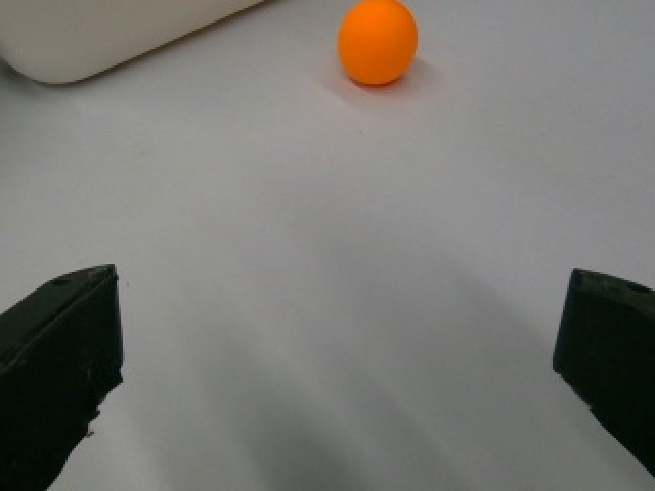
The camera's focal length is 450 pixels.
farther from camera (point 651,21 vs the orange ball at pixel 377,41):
point 651,21
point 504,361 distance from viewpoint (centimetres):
15
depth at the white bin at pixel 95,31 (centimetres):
22
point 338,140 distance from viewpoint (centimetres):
21
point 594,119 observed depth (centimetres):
22
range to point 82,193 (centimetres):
20
